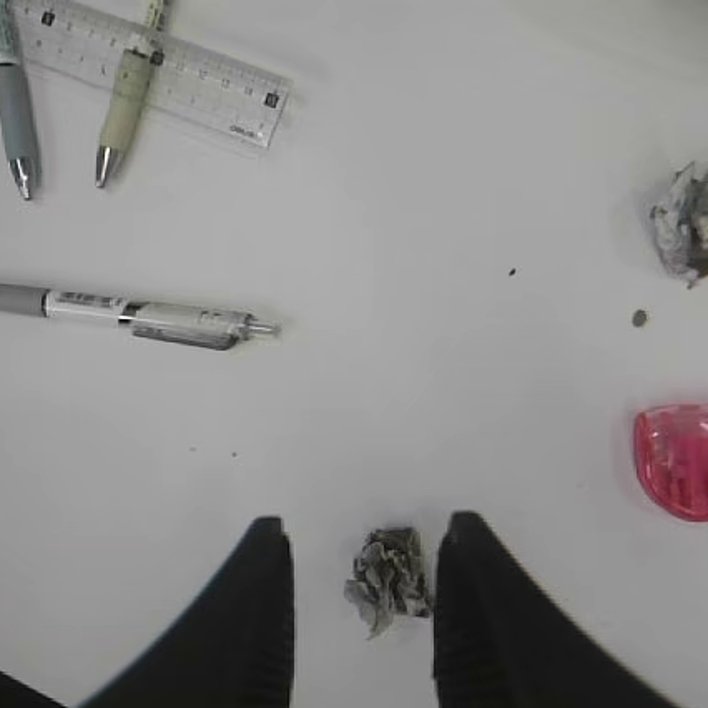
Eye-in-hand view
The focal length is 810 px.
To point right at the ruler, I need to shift 0.058 meters left and 0.039 meters up.
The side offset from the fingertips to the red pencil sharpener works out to 0.119 meters right.
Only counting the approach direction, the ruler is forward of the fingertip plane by 0.248 meters.
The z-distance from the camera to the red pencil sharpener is 0.287 meters.
